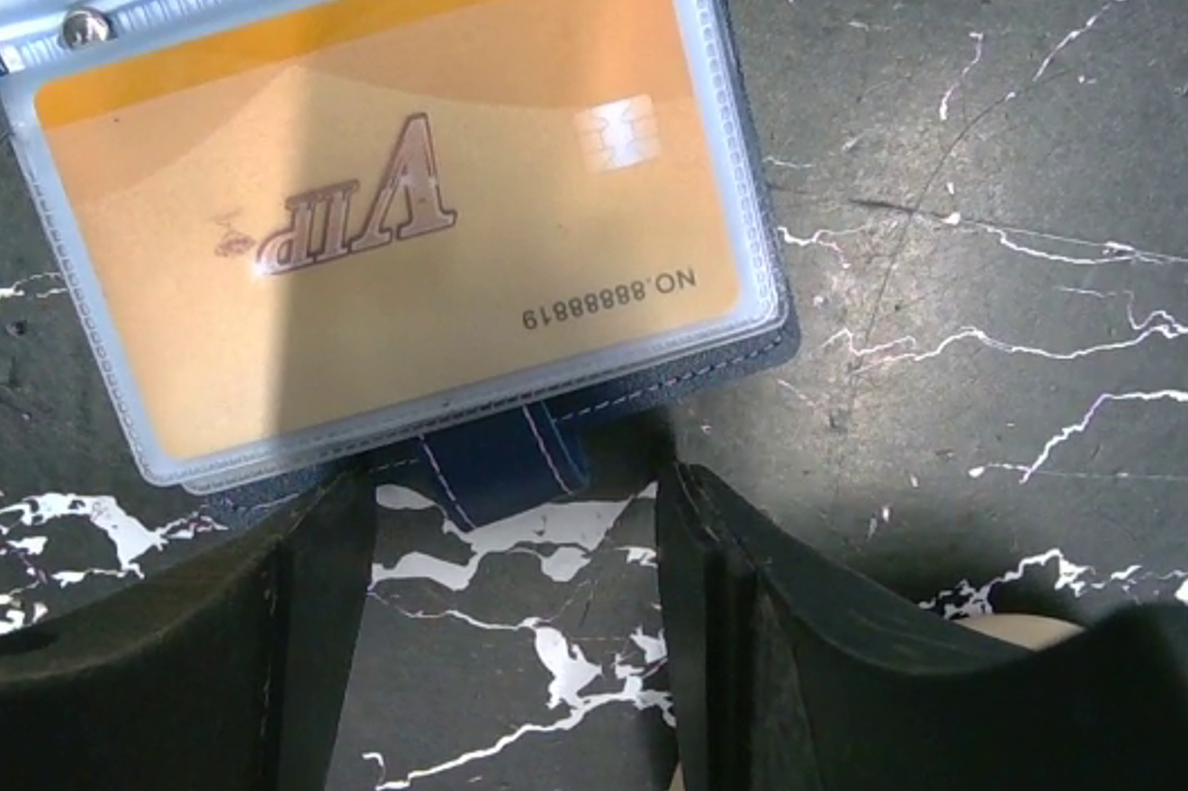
the card near (436, 185) longest dimension = 8.5 cm.
the card near (436, 185) physical width = 5.5 cm.
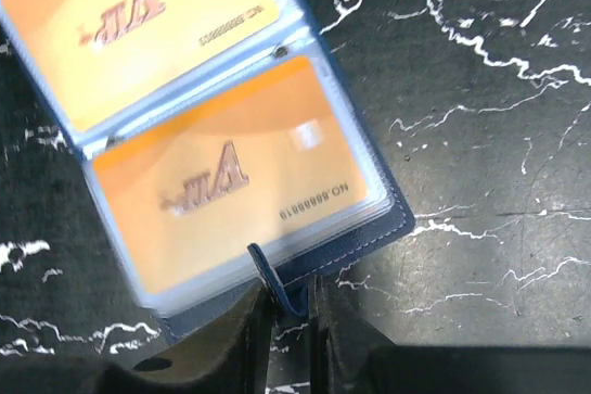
the orange credit card near (254, 165) longest dimension = 8.3 cm.
the orange credit card near (254, 165) physical width = 4.9 cm.
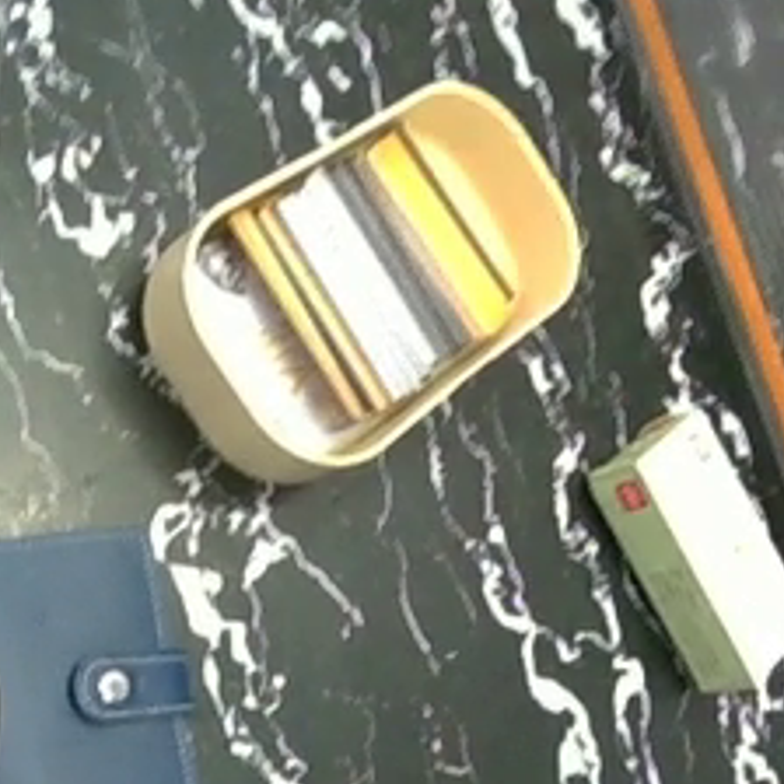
the tan tray near (477, 152) physical width = 10.2 cm.
